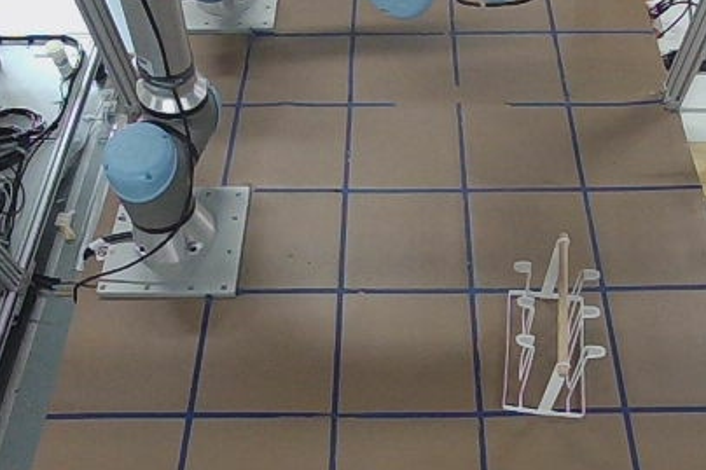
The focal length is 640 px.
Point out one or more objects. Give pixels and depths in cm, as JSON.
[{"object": "white wire cup rack", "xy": [542, 359], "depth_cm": 110.5}]
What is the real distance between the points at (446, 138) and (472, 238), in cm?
26.3
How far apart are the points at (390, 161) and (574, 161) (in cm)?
38.1
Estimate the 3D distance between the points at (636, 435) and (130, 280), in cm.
92.3
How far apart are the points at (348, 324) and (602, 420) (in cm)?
46.0
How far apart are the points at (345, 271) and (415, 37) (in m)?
0.687
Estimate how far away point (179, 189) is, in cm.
107.4
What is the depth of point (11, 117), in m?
2.316
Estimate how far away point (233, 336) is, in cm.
113.9
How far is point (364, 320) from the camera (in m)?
1.150
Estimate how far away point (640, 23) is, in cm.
155.5
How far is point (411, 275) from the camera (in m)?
1.199
